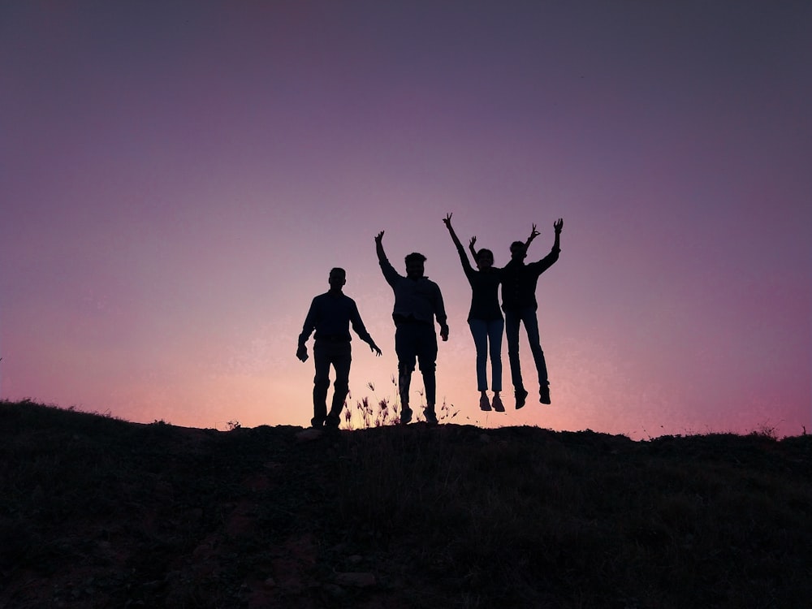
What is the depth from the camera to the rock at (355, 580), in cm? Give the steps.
Opposite edges: (334, 579), (377, 581)
Real size across the view ≈ 34.5 cm
Size in the image = sqrt((377 - 334)^2 + (581 - 579)^2) = 43 px
Focal length ≈ 610 px
Distance from the camera = focal length * real size / size in the image = 610 * 34.5 / 43 = 489.4 cm
